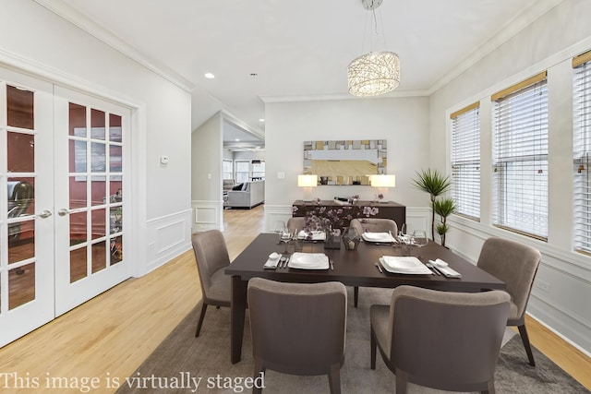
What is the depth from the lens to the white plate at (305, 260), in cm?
166.8
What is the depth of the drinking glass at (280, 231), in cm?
207.4
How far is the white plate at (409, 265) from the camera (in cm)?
159.1
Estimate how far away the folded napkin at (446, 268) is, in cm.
155.0
